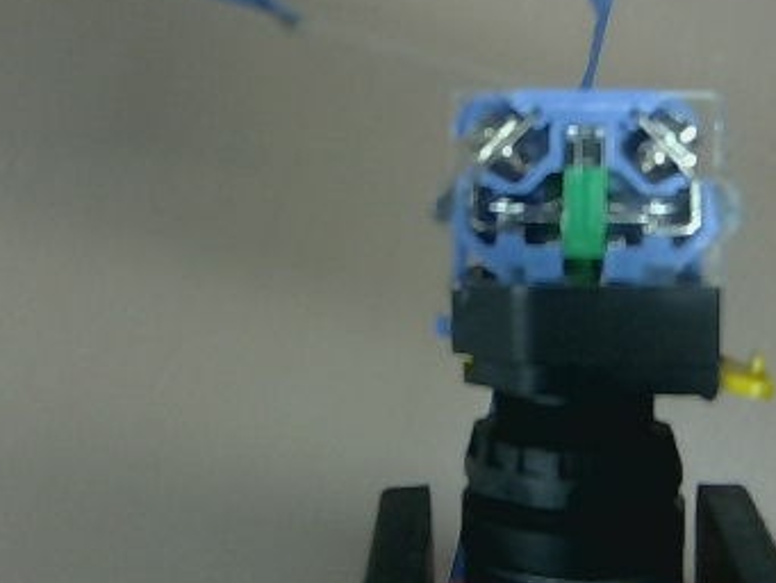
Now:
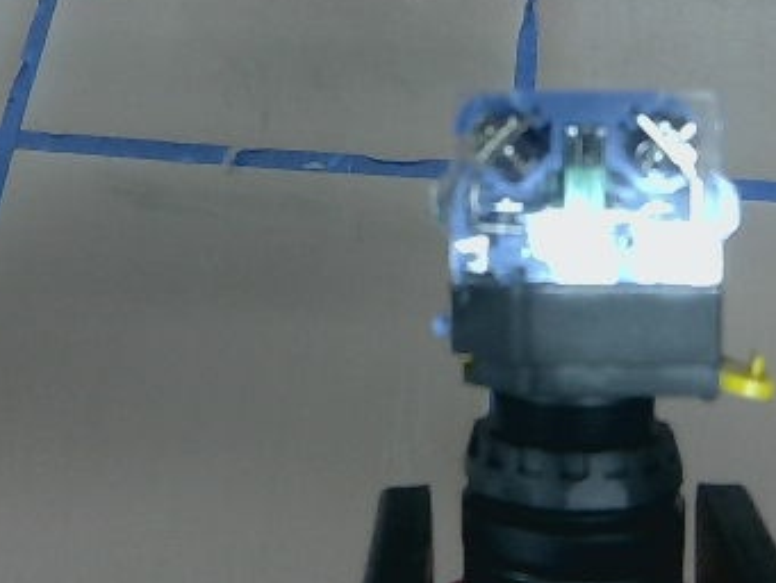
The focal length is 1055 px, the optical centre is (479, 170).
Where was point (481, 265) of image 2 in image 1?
moved
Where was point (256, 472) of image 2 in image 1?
out of view
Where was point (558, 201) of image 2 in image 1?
moved
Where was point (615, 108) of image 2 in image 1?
moved
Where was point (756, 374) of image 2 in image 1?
moved
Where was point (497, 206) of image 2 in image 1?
moved
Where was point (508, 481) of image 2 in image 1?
moved
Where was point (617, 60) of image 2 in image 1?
out of view
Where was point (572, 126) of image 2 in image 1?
moved
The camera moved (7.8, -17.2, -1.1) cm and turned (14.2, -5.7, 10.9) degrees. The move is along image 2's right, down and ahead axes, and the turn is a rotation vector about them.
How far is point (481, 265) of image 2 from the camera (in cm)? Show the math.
Same point in image 1: it moved, so can't triangulate
Depth ≈ 13.1 cm
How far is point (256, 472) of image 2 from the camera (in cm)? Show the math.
Same point in image 1: out of view, so can't triangulate
Depth ≈ 42.8 cm
